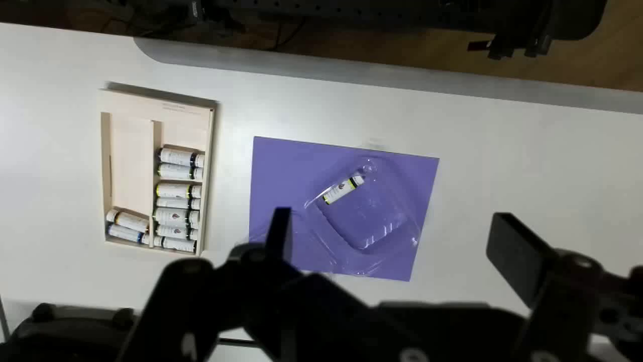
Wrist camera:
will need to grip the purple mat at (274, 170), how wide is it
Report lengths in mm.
329 millimetres
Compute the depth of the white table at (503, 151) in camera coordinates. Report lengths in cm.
64.9 centimetres
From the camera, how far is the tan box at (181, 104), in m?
0.598 metres
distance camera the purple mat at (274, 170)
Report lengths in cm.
66.0 centimetres
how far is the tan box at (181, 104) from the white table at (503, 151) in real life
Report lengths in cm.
55.3 centimetres
